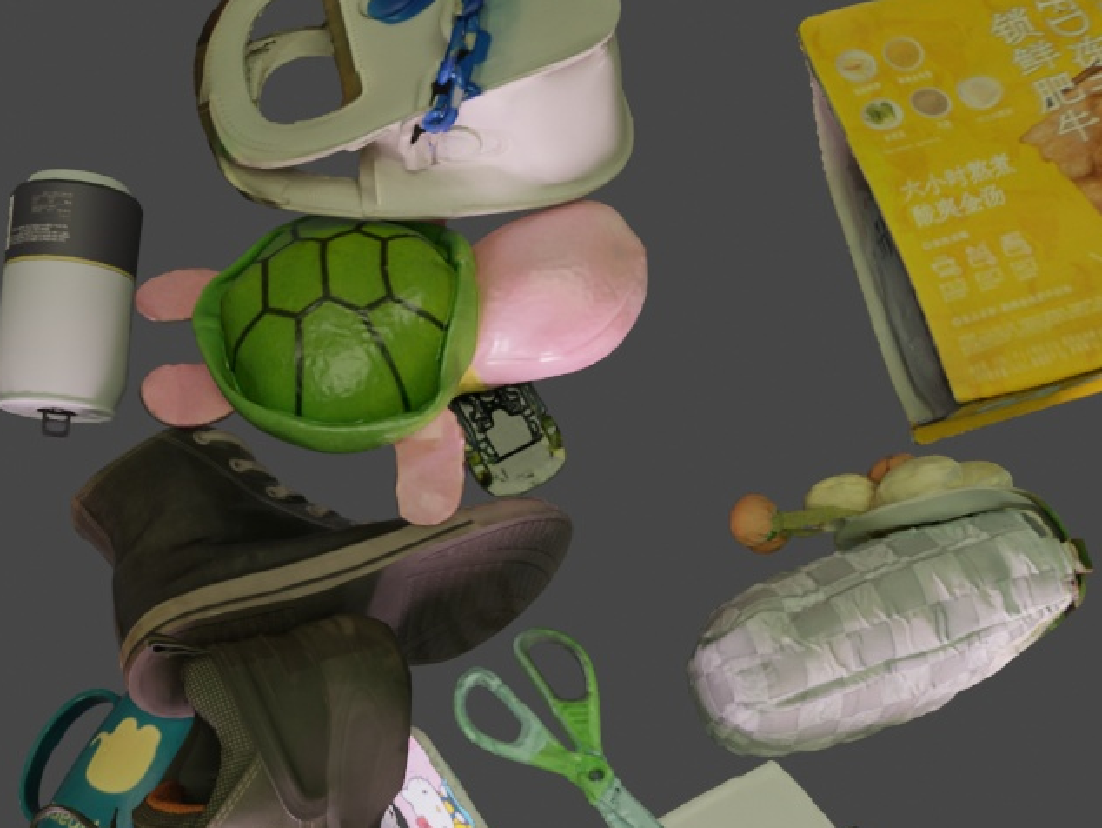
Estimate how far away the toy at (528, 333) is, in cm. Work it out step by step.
Edges: (139, 388), (645, 304)
True span ~ 23.7 cm
Span in pixels = sqrt((645 - 139)**2 + (388 - 304)**2) = 513 px
Focal length ~ 1590 px
Depth = focal length * true span / span in pixels = 1590 * 23.7 / 513 = 73.5 cm
